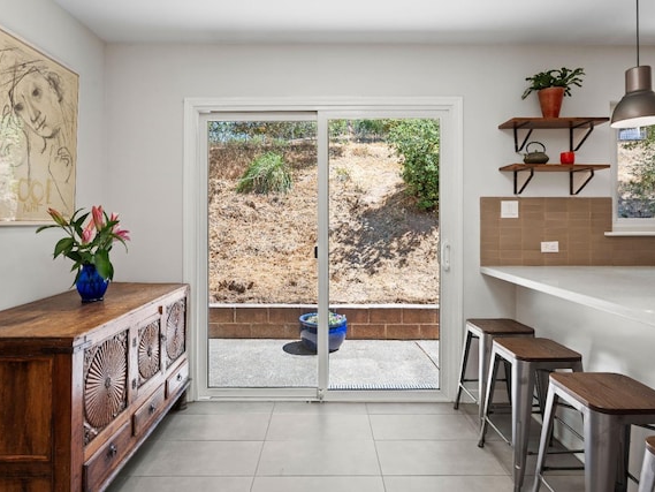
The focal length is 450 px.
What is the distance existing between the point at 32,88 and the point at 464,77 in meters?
2.64

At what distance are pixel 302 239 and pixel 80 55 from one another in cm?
184

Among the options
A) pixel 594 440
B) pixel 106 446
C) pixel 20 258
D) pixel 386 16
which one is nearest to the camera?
pixel 594 440

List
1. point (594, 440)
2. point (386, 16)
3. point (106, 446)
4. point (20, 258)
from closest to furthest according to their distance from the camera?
1. point (594, 440)
2. point (106, 446)
3. point (20, 258)
4. point (386, 16)

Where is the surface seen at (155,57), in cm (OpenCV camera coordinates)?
(-121, -133, 315)

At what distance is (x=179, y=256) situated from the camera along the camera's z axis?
10.3 ft

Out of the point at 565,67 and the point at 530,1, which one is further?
the point at 565,67

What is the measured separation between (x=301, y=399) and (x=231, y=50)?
2.52 m

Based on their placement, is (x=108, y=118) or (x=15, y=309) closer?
(x=15, y=309)

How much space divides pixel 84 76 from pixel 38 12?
485 millimetres

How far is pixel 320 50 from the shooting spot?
3.12 m

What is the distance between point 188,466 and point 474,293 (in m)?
2.12

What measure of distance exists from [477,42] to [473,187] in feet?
3.28

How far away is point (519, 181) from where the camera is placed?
312 cm

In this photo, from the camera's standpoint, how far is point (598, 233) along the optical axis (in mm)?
3107

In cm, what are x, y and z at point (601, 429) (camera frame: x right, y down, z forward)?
(91, 61, 148)

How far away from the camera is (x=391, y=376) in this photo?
322cm

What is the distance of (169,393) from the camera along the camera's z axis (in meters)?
2.71

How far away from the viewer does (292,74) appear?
3.13m

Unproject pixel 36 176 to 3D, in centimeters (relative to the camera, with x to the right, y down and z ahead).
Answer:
(-153, -36, 235)

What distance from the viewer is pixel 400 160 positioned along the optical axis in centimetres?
321

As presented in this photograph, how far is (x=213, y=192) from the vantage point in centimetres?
323

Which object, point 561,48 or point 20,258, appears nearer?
point 20,258
